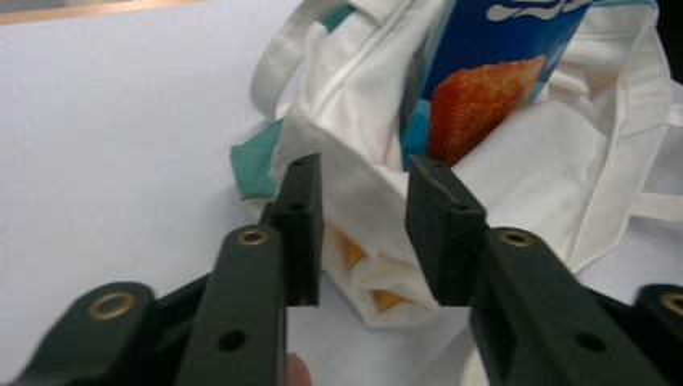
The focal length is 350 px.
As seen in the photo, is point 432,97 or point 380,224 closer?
point 380,224

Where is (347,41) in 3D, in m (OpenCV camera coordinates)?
(0.003, -0.078, 0.178)

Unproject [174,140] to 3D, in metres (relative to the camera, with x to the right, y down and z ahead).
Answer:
(-0.120, -0.038, 0.249)

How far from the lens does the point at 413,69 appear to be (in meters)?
0.179

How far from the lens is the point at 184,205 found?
0.217 m

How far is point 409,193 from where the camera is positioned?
111 mm

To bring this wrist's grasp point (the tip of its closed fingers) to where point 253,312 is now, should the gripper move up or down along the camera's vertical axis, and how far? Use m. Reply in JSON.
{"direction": "down", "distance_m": 0.024}

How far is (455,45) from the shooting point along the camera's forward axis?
0.507 ft

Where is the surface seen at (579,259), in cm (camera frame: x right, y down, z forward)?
(13.3, 3.7, 19.4)

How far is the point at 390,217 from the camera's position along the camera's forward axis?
13.8cm

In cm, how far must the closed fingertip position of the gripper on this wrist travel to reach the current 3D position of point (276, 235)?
3.9

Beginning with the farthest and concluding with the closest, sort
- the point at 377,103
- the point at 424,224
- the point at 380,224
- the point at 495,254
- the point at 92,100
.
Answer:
the point at 92,100
the point at 377,103
the point at 380,224
the point at 424,224
the point at 495,254

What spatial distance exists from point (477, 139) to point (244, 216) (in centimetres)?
15.0

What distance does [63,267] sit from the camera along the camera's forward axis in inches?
7.10

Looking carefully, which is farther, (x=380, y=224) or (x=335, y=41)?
(x=335, y=41)

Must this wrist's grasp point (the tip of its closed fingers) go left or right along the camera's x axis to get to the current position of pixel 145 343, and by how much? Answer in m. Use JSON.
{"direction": "left", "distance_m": 0.037}

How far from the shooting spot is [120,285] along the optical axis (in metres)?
0.063

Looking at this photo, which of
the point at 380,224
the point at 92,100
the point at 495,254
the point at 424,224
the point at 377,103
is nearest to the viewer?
the point at 495,254

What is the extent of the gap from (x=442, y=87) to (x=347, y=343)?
13.9 centimetres

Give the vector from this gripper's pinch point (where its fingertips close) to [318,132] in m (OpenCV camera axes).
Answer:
(-0.014, -0.018, 0.024)

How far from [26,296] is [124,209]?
61 millimetres

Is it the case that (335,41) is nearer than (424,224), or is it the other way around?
(424,224)

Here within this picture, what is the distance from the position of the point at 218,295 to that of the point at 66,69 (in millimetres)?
316

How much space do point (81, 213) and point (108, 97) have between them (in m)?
0.110

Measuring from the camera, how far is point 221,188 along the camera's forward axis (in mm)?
230

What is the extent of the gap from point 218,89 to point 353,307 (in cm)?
21.3

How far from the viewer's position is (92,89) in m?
0.268
